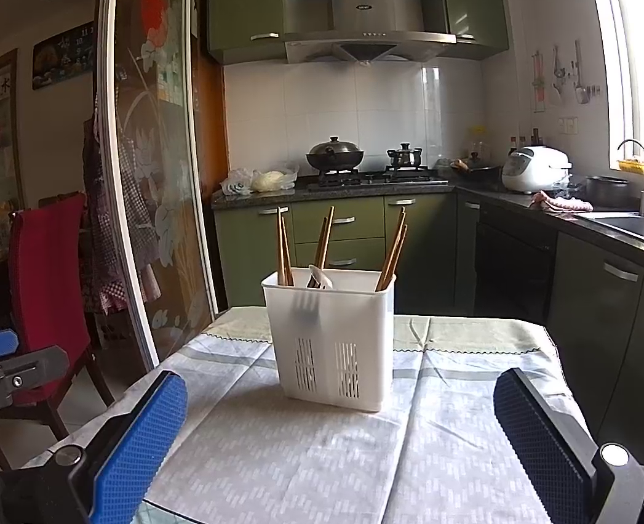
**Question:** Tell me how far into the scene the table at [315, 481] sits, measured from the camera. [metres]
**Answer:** roughly 0.329 metres

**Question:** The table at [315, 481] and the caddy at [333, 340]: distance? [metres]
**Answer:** roughly 0.154 metres

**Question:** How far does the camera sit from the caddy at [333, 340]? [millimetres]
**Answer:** roughly 408 millimetres

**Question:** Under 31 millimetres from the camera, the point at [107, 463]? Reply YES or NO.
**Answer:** NO

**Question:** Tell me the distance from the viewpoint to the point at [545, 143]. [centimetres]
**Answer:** roughly 176.5 centimetres

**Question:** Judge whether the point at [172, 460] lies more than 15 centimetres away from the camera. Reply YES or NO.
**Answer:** YES

